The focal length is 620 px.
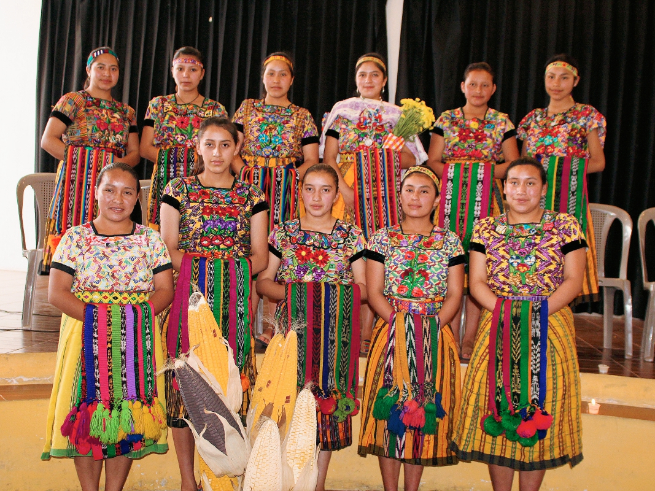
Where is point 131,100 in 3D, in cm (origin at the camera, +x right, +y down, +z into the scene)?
(-187, -138, 584)

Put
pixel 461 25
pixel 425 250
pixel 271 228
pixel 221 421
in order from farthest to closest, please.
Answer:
pixel 461 25
pixel 271 228
pixel 425 250
pixel 221 421

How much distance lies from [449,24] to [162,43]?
2626 mm

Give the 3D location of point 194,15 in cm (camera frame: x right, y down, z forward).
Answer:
(-123, -213, 568)

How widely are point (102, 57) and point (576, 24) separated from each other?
374cm

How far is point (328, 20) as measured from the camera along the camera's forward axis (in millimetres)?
5321

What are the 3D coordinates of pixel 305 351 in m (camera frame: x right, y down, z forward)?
(-0.09, 0.43, 2.48)

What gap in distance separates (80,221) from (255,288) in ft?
4.17

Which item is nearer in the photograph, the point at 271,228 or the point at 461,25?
the point at 271,228

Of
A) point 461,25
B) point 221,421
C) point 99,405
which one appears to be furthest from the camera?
point 461,25

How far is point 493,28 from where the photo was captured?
16.7 feet

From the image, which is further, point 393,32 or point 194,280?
point 393,32

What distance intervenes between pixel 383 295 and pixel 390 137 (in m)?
1.07

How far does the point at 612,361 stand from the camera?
3.46m

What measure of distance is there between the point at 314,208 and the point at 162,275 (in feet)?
2.22

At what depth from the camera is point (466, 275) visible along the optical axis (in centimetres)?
321

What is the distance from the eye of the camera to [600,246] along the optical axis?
4103 millimetres

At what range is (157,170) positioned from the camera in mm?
3325

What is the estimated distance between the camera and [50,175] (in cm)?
420

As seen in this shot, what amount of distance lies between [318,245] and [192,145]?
1.19 m

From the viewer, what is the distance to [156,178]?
331 centimetres

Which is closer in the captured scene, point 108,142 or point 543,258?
point 543,258

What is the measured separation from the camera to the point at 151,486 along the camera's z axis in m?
2.94
